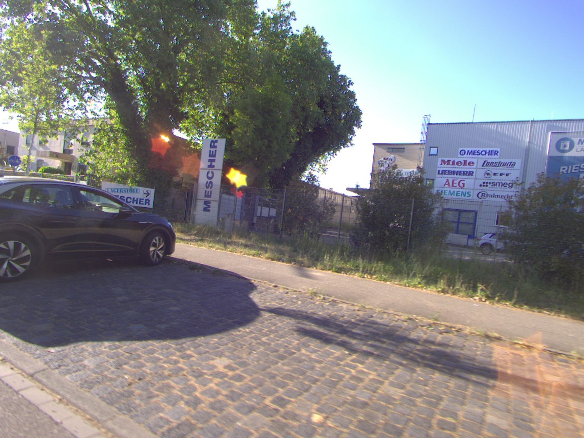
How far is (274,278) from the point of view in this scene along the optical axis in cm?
771

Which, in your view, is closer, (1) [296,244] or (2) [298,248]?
(2) [298,248]

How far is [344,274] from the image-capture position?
9.10 m

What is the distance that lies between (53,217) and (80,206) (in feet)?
1.99

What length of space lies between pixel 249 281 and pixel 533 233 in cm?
844

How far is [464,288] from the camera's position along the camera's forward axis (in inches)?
333

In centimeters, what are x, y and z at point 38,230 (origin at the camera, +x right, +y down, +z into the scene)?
(-406, 18, 575)

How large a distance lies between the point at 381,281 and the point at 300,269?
2042mm

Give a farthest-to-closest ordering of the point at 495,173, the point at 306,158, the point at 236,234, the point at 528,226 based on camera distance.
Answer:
the point at 306,158
the point at 495,173
the point at 236,234
the point at 528,226

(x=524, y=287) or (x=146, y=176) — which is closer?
(x=524, y=287)

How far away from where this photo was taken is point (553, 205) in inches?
412

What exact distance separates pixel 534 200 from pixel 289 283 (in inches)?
306

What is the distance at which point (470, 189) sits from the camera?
119 ft

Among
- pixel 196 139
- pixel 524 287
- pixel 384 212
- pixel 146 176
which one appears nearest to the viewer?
pixel 524 287

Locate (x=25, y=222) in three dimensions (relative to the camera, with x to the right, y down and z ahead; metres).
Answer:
(-4.21, 0.05, 5.67)

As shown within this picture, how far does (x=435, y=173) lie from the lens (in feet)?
124

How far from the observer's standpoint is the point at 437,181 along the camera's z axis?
124 ft

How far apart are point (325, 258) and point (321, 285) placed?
126 inches

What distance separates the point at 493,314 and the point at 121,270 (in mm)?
7201

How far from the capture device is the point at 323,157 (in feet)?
164

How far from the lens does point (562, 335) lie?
5.61 metres

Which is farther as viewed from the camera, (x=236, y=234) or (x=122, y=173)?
(x=122, y=173)

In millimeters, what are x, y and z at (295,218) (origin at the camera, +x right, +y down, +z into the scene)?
(120, -35, 14362)
